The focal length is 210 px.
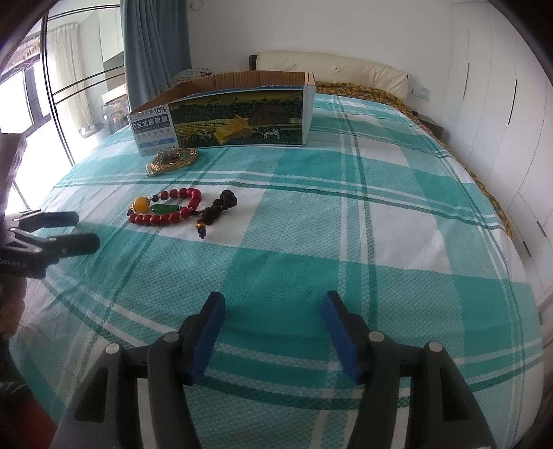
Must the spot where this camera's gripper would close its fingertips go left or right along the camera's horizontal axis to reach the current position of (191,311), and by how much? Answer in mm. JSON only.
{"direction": "left", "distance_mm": 52}

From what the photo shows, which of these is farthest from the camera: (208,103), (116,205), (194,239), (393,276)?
(208,103)

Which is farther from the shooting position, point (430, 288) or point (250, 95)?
point (250, 95)

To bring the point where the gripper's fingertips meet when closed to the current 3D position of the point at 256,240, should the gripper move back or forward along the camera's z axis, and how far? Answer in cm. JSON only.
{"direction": "forward", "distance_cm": 2.9}

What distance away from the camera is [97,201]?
0.215 metres

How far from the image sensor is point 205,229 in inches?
6.30

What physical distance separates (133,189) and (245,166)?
14.6 cm

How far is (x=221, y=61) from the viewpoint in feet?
5.910

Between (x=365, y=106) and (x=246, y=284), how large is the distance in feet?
2.003

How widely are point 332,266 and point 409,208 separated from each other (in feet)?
0.378

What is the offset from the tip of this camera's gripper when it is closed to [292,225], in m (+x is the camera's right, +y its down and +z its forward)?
(0.014, -0.047, 0.038)

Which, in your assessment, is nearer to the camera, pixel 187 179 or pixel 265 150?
pixel 187 179

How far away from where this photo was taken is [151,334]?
10.8 centimetres

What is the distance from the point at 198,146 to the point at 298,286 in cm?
25.6

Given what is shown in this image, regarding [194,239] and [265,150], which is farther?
[265,150]

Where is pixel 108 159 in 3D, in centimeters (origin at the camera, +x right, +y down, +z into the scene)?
(-33.7, -16.3, 31.5)

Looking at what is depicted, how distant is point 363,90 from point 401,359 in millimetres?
2317

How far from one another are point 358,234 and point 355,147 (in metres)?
0.177

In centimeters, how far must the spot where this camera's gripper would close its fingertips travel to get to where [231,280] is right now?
3.0

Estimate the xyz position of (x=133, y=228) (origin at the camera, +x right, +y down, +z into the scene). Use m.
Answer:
(-0.134, -0.011, 0.174)

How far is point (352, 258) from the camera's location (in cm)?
14.4

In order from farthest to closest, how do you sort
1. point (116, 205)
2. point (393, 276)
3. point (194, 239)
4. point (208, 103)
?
point (208, 103), point (116, 205), point (194, 239), point (393, 276)

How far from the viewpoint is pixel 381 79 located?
1527 mm

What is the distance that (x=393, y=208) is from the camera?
180 millimetres

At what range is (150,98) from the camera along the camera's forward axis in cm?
129.0

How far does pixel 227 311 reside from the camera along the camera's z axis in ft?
0.398

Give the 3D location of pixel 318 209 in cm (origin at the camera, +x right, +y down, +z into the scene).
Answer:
(3.9, -2.5, 18.0)
